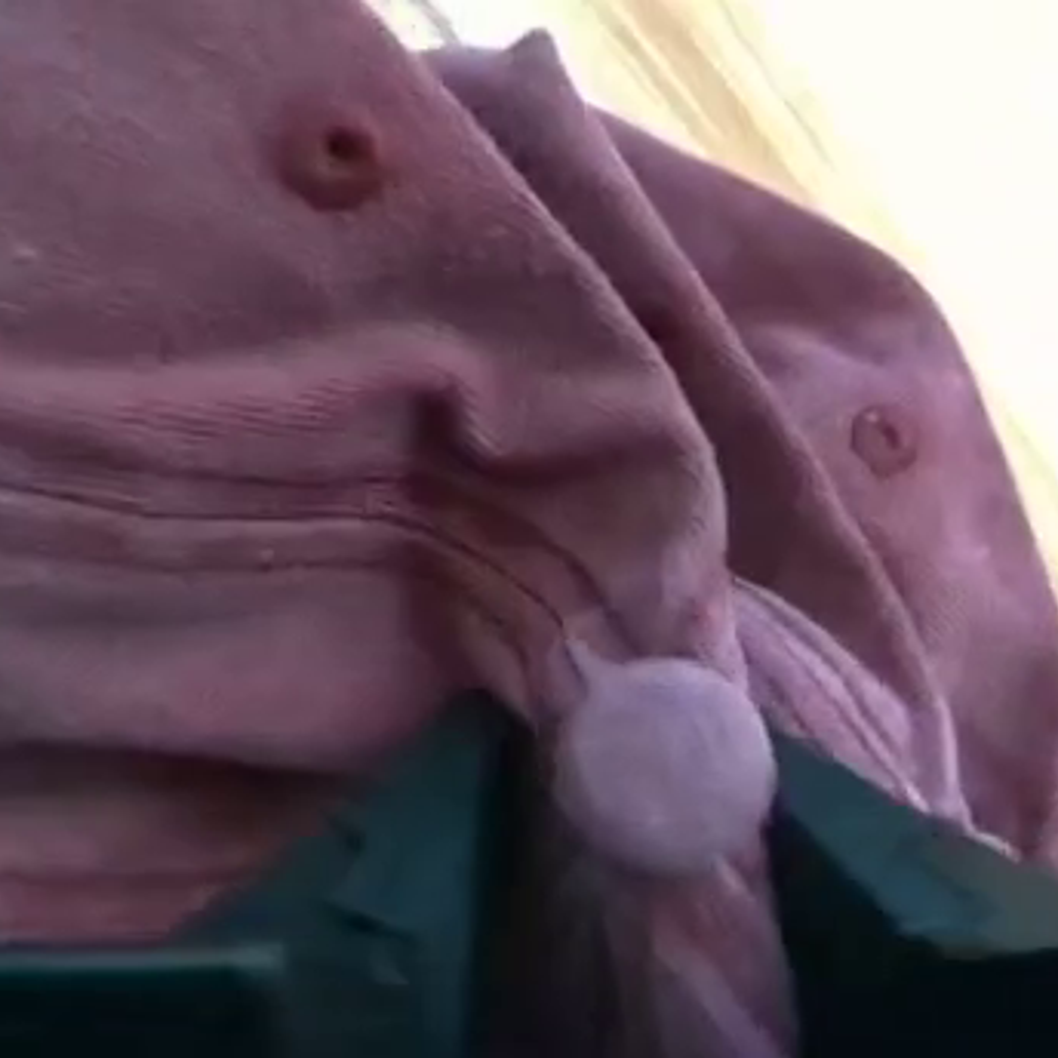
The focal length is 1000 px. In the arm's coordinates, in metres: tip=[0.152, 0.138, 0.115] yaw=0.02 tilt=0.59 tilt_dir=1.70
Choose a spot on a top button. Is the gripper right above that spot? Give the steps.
Top button: at (659, 764)
Where the gripper would land: (604, 725)
Gap right in the picture ≈ 0.004 m
Gap up in the picture ≈ -0.004 m
Picture right, in the arm's axes = (cos(yaw), sin(yaw)) = (cos(0.02), sin(0.02)) = (1.000, 0.020)
Picture up, in the arm's axes = (-sin(yaw), cos(yaw)) = (-0.020, 1.000)
Move = gap right × picture right + gap up × picture up = 0.004 × (1.000, 0.020) + (-0.004) × (-0.020, 1.000) = (0.004, -0.004) m
New position = tip + move = (0.152, 0.138) + (0.004, -0.004) = (0.156, 0.134) m
Length of the move = √(0.004² + (-0.004)²) = 0.006 m
Lined up (within 0.02 m)? 0.006 < 0.02, so yes
